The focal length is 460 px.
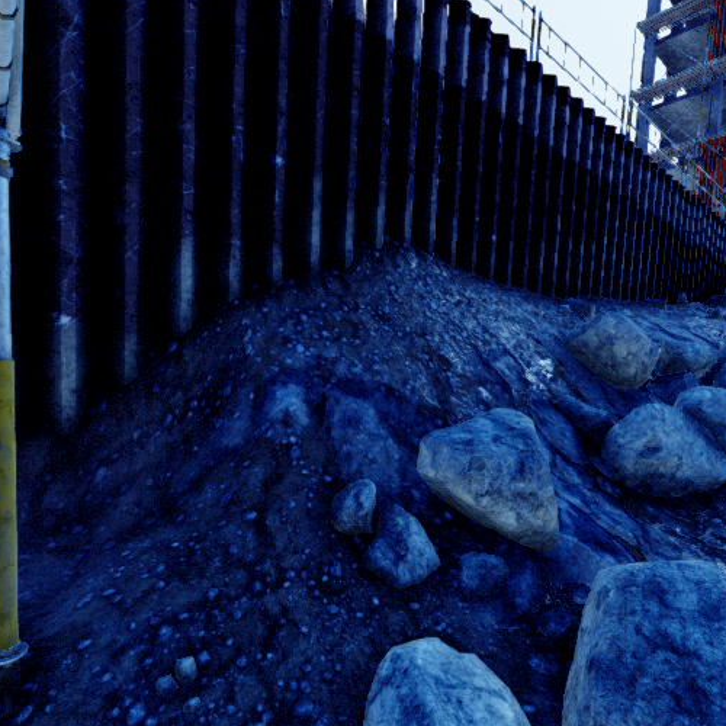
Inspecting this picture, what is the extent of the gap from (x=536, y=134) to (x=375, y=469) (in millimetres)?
7544

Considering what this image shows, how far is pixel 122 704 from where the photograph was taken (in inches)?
87.9

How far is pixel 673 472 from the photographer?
14.7 feet

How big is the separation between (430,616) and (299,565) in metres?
0.91

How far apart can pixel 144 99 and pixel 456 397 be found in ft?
13.7

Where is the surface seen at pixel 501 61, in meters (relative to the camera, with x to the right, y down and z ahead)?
(2.31, -4.92, 7.99)

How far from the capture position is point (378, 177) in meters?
6.47

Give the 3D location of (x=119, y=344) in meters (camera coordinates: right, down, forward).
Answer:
(-2.31, -0.15, 4.65)

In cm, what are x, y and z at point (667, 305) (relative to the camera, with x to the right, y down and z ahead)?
(816, -151, 1211)

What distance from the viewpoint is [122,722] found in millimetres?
2160

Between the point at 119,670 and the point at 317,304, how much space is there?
12.9 ft

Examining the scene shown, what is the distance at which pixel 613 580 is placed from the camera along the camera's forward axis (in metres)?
1.96

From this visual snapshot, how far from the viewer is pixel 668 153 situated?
27702mm

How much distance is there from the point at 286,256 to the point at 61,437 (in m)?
3.04

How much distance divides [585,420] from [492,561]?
271cm

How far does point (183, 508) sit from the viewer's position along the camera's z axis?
3618 millimetres

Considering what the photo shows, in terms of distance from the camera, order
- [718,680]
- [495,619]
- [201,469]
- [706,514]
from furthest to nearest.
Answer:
[706,514]
[201,469]
[495,619]
[718,680]

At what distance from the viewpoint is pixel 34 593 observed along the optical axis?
3078 millimetres

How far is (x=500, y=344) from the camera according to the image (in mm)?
5906

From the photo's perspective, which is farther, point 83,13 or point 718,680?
point 83,13

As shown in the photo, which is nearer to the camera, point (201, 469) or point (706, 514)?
point (201, 469)

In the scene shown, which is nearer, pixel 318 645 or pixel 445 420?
pixel 318 645

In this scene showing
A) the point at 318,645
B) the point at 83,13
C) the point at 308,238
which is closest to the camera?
the point at 318,645
